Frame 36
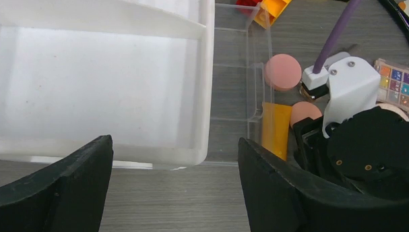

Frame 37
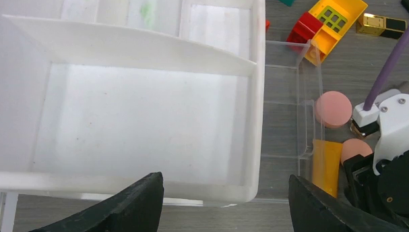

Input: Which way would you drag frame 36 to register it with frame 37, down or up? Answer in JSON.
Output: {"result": "down"}
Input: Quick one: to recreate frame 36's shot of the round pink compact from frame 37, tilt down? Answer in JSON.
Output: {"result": "yes"}
